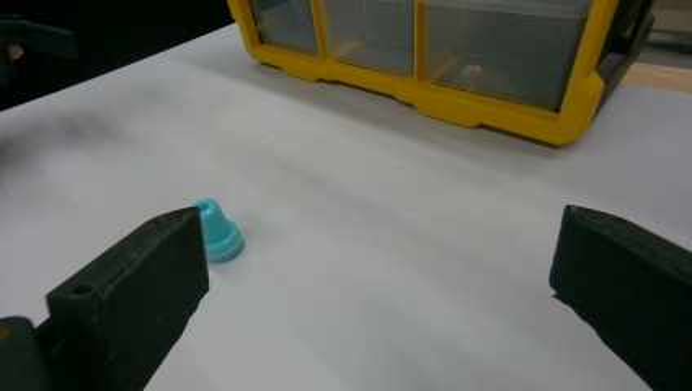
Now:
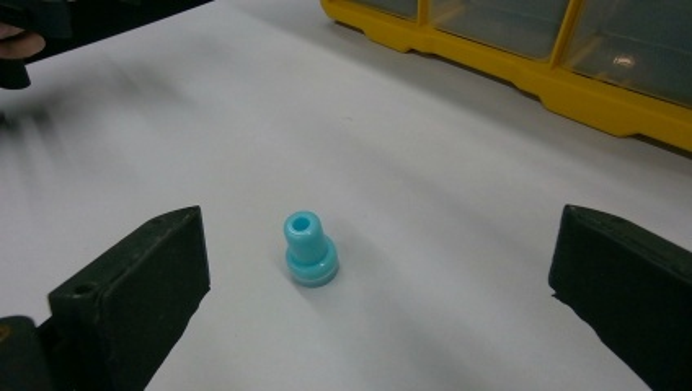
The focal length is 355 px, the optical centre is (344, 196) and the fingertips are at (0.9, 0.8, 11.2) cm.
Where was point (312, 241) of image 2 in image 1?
[213, 221]
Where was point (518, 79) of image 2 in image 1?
[396, 92]
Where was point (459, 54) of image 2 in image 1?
[353, 78]
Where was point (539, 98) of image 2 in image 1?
[413, 106]
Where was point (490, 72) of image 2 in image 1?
[377, 90]
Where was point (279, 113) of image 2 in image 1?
[207, 138]
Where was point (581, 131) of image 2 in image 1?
[446, 127]
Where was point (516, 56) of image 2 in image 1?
[393, 75]
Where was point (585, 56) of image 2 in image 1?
[444, 71]
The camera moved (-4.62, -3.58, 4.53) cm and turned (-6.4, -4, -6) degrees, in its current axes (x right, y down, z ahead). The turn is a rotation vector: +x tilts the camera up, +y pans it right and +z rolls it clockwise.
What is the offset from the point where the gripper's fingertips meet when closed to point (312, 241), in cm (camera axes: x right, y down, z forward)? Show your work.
In image 1: (213, 221)
Lens distortion: small
Without the rotation = (213, 221) rotated by (6.4, 4, 6) degrees = (241, 169)
Disparity in y = 169 - 241 = -72 px
Pixels from centre = 169 - 196 = -27 px
Depth = (focal length × move down - pixels from centre × move ahead) / disparity = (355 × (-3.58) - (-27) × 4.53) / (-72) = (-1270.9 - (-122.31)) / (-72) = -1148.59 / (-72) = 16.0 cm
Right of the camera = (x - centre x) × depth / focal length = (312 - 344) × 16.0 / 355 = -1.4 cm
Down from the camera = (y - centre y) × depth / focal length = (241 - 196) × 16.0 / 355 = 2.0 cm
Offset = (right, down, depth) - fingertips = (-1.4, 2.0, 16.0) - (0.9, 0.8, 11.2) = (-2.3, 1.2, 4.8) cm
Is that point where the fingertips would close? no
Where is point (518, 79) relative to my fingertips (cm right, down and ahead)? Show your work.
In image 1: (396, 92)
Lens distortion: small
Without the rotation = (396, 92) rotated by (6.4, 4, 6) degrees = (438, 53)
Disparity in x = 438 - 518 = -80 px
Pixels from centre = 438 - 344 = 94 px
Depth = (focal length × move right - pixels from centre × move ahead) / disparity = (355 × (-4.62) - 94 × 4.53) / (-80) = (-1640.1 - 425.82) / (-80) = -2065.92 / (-80) = 25.8 cm
Right of the camera ≈ 12.8 cm
Down from the camera ≈ -8.7 cm
Offset = (right, down, depth) - fingertips = (12.8, -8.7, 25.8) - (0.9, 0.8, 11.2) = (11.9, -9.5, 14.6) cm
Is that point where the fingertips would close? no
